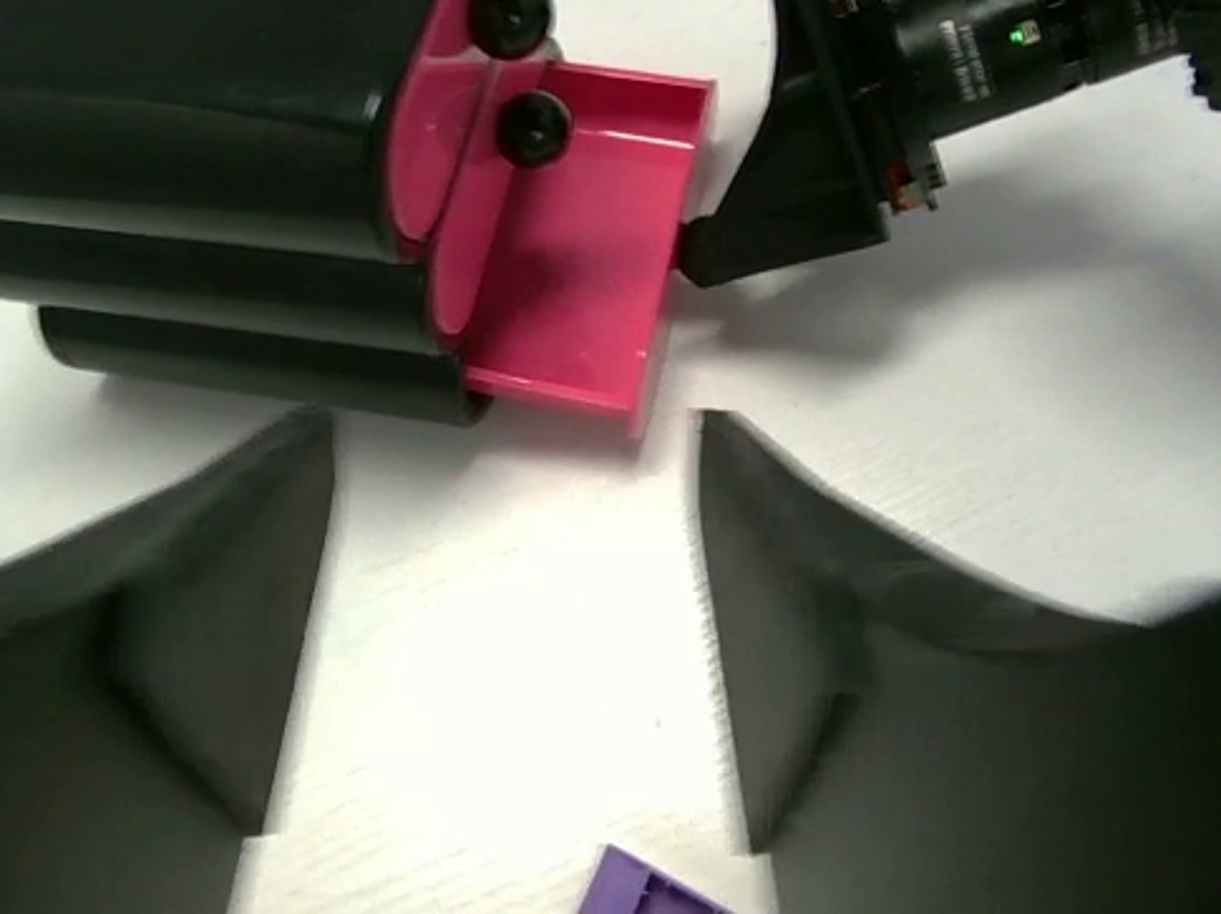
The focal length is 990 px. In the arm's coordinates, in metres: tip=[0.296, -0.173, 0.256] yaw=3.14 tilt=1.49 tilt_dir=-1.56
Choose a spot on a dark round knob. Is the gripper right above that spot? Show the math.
Dark round knob: at (512, 13)
Going straight down, the gripper lands at: (600, 755)
Offset right in the picture ≈ -0.015 m
Offset up in the picture ≈ 0.198 m
Picture right, in the arm's axes = (cos(yaw), sin(yaw)) = (cos(3.14), sin(3.14)) = (-1.000, 0.002)
Picture up, in the arm's axes = (-sin(yaw), cos(yaw)) = (-0.002, -1.000)
Move = offset right × picture right + offset up × picture up = -0.015 × (-1.000, 0.002) + 0.198 × (-0.002, -1.000) = (0.015, -0.198) m
New position = tip + move = (0.296, -0.173) + (0.015, -0.198) = (0.311, -0.371) m
Length of the move = √(0.015² + (-0.198)²) = 0.199 m
Lined up (within 0.02 m)? 0.199 ≥ 0.02, so no
